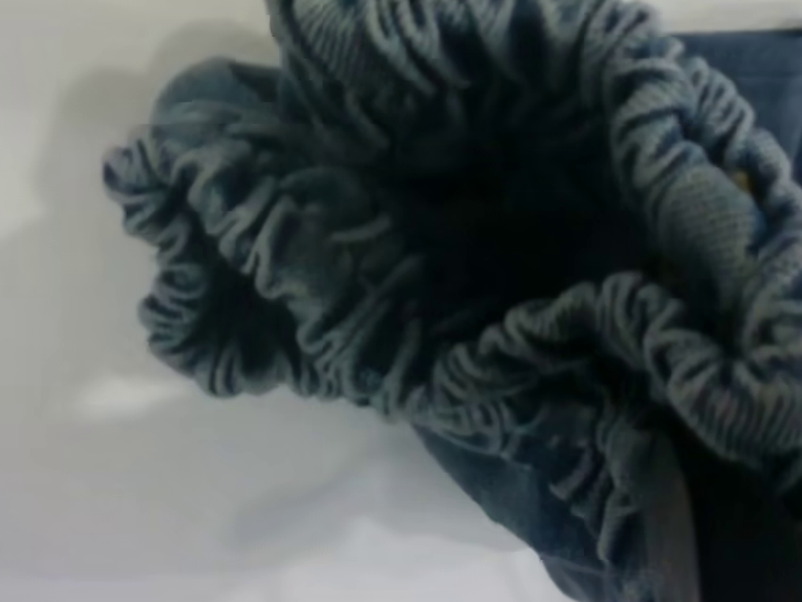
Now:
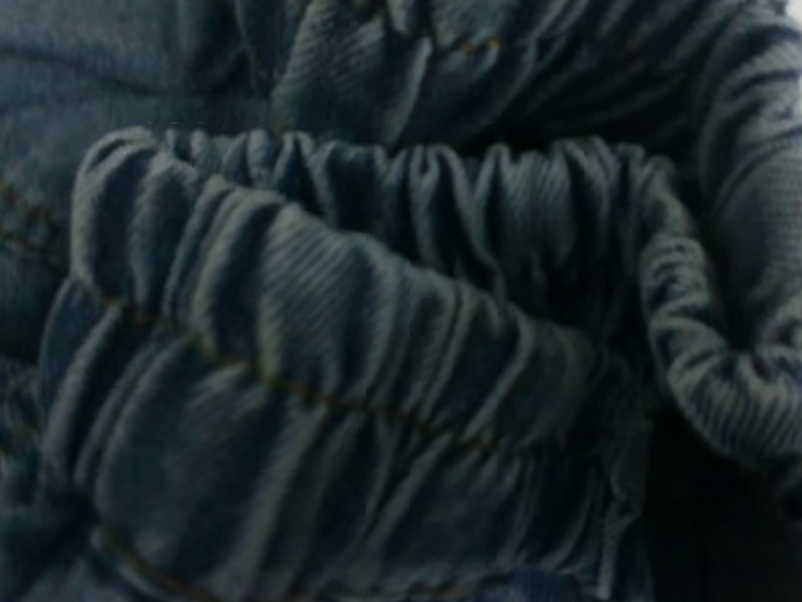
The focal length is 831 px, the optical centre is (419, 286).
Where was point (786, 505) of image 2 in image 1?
on the gripper
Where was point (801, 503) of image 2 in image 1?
on the gripper
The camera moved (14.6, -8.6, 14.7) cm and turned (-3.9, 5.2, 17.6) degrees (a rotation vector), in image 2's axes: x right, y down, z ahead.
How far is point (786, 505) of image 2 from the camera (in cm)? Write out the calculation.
In image 1: it moves with the camera, so can't triangulate
Estimated depth ≈ 10.0 cm
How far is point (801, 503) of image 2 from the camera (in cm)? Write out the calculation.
In image 1: it moves with the camera, so can't triangulate
Estimated depth ≈ 10.0 cm
